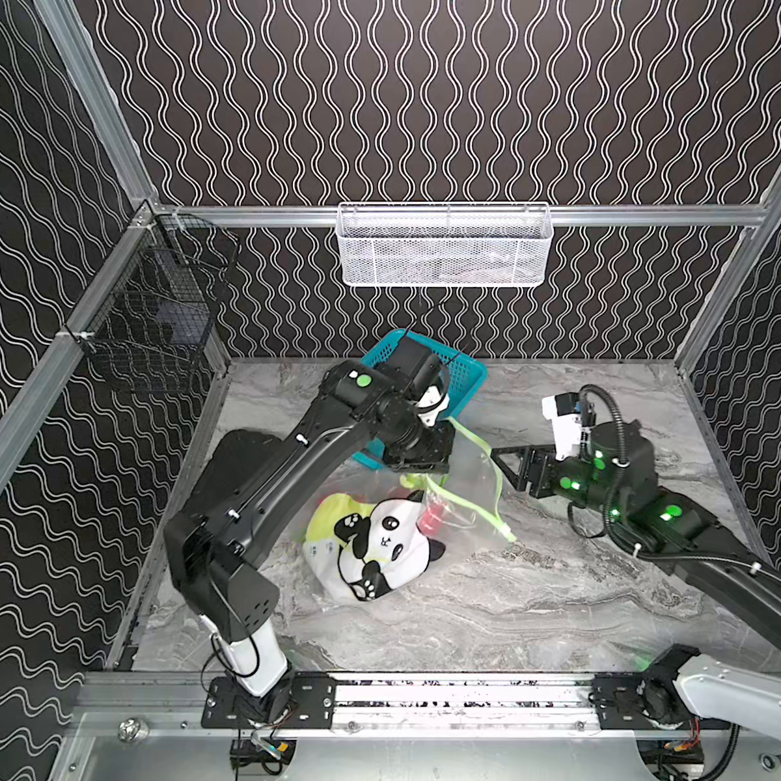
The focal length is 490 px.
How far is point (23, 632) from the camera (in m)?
0.658
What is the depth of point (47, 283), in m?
0.701
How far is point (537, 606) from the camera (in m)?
0.860
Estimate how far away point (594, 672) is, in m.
0.796
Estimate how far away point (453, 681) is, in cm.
79.1
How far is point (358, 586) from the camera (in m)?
0.785
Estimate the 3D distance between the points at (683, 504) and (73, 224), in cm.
95.7
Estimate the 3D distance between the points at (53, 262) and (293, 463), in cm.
55.1
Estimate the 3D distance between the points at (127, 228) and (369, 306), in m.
0.497
